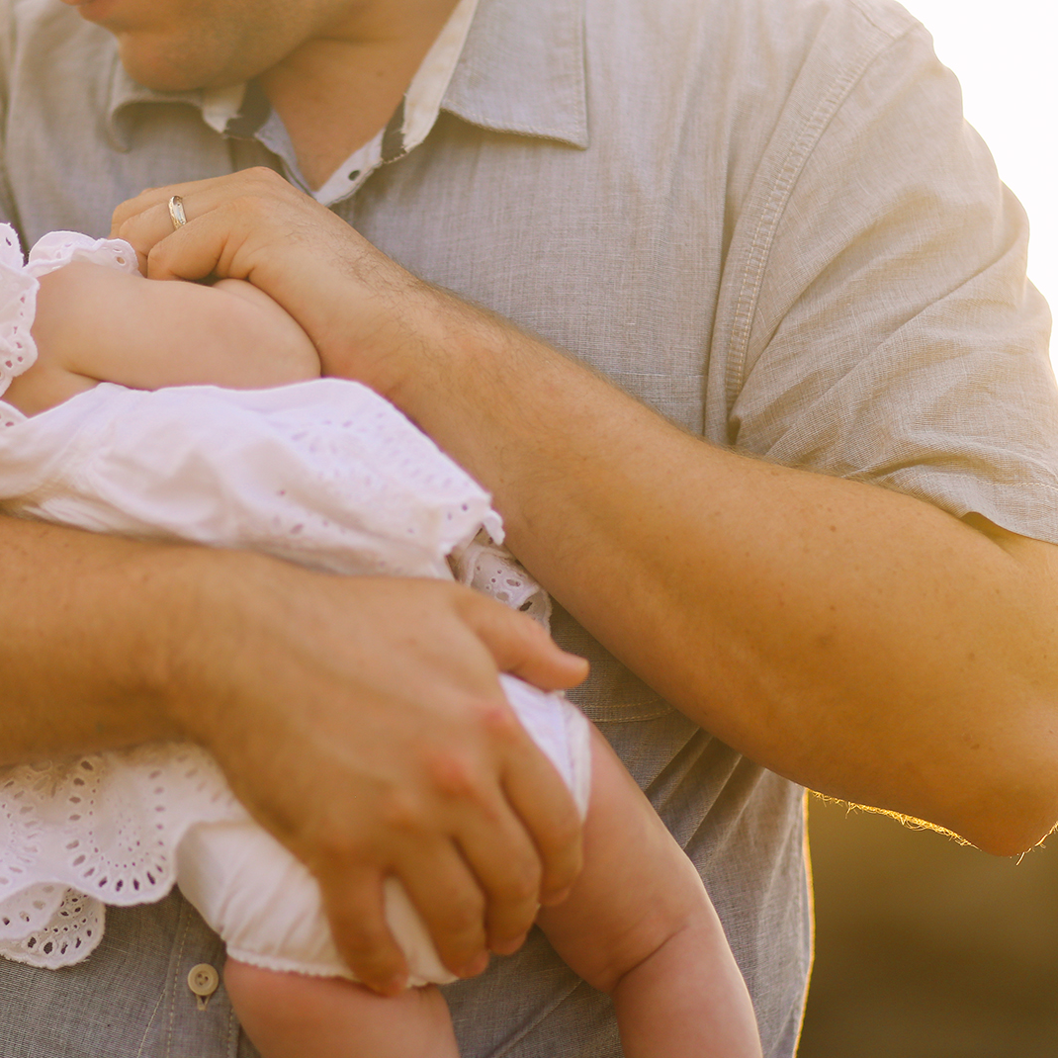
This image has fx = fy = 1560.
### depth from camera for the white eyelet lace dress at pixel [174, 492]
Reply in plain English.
I'd say 510 mm.

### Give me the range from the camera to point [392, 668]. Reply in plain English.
Roughly 475 mm.

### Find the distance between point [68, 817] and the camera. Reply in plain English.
I'd estimate 524 mm.

